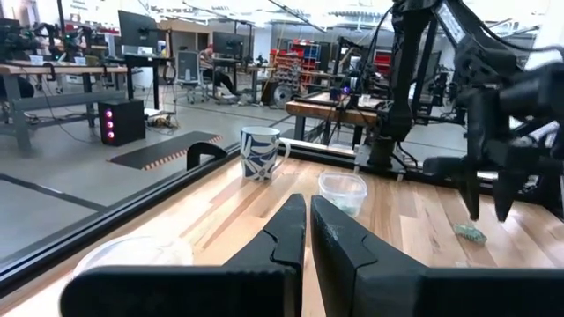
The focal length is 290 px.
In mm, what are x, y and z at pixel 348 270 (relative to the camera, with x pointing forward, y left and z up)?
(71, -16, -27)

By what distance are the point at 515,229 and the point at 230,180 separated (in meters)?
0.556

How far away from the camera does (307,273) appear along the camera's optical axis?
36.0 centimetres

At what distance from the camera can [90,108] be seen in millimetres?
3641

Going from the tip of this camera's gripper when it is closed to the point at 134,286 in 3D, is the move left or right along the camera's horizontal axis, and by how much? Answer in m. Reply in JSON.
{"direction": "left", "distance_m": 0.028}

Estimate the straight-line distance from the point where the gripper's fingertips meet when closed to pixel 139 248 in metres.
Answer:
0.335

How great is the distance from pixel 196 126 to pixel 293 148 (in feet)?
11.170

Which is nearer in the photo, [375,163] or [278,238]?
[278,238]

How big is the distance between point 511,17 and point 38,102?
6081 millimetres

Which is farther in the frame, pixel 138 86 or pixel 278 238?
pixel 138 86

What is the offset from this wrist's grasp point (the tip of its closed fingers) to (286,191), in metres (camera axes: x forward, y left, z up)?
(0.479, 0.004, -0.044)

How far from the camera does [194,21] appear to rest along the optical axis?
5.013 meters

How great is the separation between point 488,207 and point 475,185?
0.690 feet

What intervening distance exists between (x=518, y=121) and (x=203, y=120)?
165.84 inches

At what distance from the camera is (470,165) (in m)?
0.437

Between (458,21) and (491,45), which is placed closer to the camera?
(491,45)

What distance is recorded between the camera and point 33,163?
262.6 centimetres

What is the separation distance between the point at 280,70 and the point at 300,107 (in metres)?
3.317

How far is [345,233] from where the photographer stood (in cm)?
7.6

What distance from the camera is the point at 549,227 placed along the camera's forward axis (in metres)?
0.540

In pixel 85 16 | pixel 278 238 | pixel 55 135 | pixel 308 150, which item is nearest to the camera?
pixel 278 238

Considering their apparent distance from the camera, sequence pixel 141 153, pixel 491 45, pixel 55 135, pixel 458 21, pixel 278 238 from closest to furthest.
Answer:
1. pixel 278 238
2. pixel 491 45
3. pixel 458 21
4. pixel 141 153
5. pixel 55 135

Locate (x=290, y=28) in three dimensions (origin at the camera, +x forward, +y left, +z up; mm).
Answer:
(4768, -106, 2220)

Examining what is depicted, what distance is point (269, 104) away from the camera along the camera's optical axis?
5156 millimetres

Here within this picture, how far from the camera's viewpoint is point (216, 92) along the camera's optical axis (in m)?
5.245

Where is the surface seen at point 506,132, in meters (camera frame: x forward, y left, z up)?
(0.421, -0.331, 0.042)

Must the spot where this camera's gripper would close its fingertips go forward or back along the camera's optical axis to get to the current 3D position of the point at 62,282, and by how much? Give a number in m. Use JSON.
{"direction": "forward", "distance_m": 0.206}
